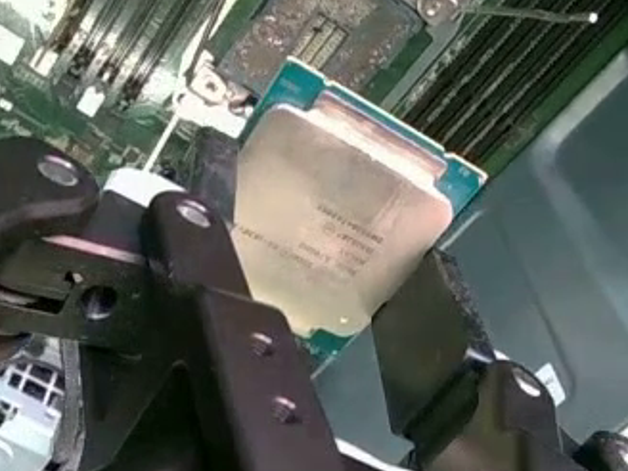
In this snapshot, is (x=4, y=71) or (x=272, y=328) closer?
(x=272, y=328)

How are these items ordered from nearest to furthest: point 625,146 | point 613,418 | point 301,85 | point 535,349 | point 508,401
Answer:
point 508,401, point 301,85, point 613,418, point 535,349, point 625,146

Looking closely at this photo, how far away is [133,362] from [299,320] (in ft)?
0.19

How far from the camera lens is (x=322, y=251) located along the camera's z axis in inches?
5.95

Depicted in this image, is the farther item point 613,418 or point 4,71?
point 4,71

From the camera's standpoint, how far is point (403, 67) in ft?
0.94

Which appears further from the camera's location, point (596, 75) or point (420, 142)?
point (596, 75)

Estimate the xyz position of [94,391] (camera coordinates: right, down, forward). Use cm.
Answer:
(-3.1, 2.2, 10.3)

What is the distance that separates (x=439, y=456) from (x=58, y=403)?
0.672ft

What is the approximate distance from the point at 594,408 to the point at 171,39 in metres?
0.19

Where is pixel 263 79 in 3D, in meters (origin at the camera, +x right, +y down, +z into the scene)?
(-0.019, -0.057, 0.283)

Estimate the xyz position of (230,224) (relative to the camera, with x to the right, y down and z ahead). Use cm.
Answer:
(-1.3, -0.2, 11.9)

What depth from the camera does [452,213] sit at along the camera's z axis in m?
0.16

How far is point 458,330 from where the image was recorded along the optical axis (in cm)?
13.3

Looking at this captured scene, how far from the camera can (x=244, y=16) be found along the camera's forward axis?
27.4cm

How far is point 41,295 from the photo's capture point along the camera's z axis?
0.327 feet

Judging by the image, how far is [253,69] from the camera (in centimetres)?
28.1

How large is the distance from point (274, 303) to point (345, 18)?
0.490 feet

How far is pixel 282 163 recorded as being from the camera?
14.2cm

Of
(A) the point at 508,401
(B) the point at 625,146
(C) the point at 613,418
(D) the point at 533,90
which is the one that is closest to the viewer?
(A) the point at 508,401

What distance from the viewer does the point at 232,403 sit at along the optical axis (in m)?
0.07

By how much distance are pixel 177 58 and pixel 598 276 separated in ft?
0.54

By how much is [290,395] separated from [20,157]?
0.05 meters
